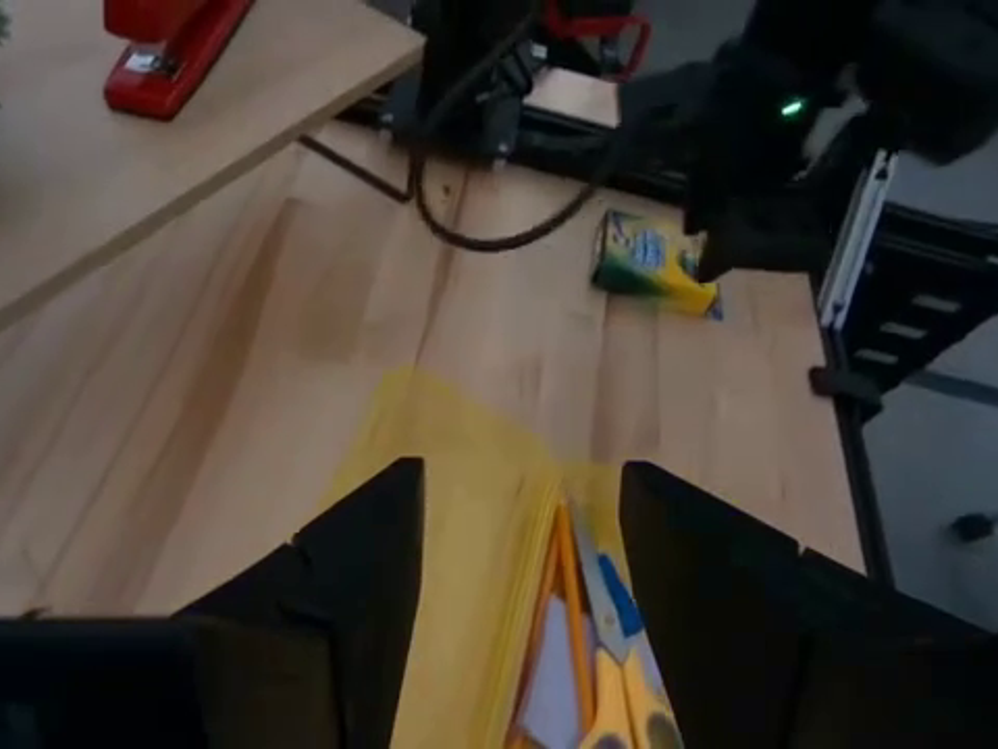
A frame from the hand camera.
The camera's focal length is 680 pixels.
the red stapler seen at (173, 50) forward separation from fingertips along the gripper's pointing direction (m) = 0.330
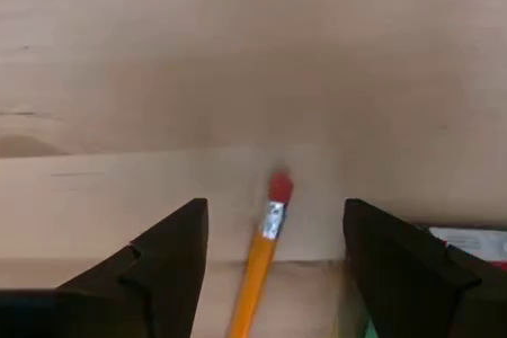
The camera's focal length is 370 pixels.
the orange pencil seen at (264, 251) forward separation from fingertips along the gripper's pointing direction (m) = 0.014
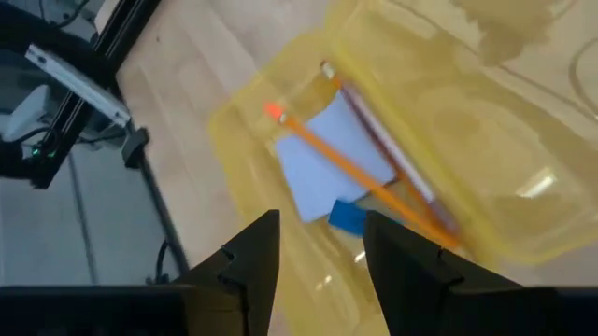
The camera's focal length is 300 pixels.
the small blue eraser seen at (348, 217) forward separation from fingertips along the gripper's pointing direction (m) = 0.102
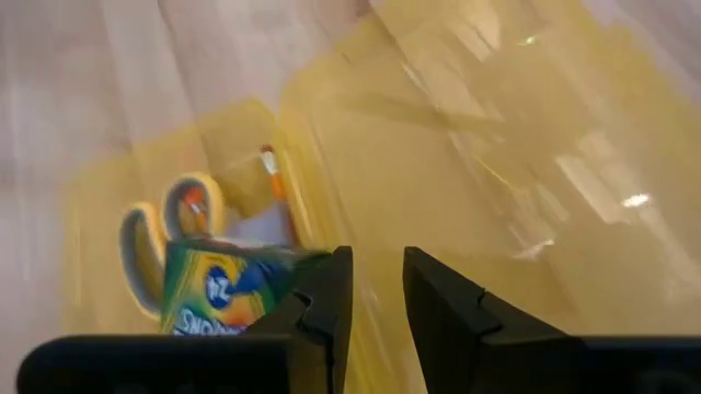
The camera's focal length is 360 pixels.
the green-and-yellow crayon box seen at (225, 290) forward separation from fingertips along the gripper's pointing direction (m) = 0.025
